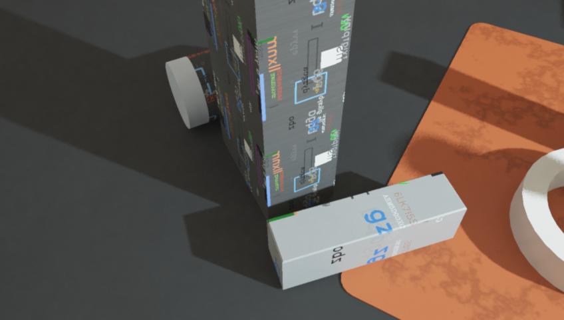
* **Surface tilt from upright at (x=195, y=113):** 4 deg
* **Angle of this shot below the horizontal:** 51 deg
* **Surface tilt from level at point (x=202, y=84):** 42 deg
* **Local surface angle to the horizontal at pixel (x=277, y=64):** 90 deg
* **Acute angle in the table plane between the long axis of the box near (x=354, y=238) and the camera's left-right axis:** 18 deg
